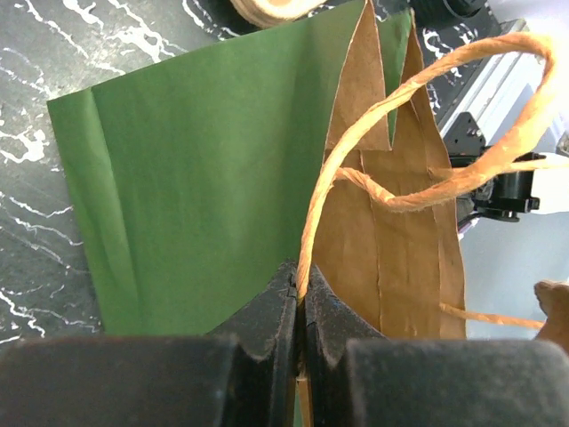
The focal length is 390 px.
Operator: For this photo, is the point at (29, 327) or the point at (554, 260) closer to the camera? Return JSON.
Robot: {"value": "point at (29, 327)"}
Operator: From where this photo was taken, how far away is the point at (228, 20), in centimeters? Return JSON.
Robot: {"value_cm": 37.7}
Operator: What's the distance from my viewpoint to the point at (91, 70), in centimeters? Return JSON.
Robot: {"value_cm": 33.0}
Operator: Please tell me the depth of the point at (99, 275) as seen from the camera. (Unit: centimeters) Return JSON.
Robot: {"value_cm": 32.7}
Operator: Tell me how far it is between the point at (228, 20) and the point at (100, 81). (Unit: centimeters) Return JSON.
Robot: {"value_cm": 13.4}
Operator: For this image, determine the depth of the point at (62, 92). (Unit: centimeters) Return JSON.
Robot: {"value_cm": 32.2}
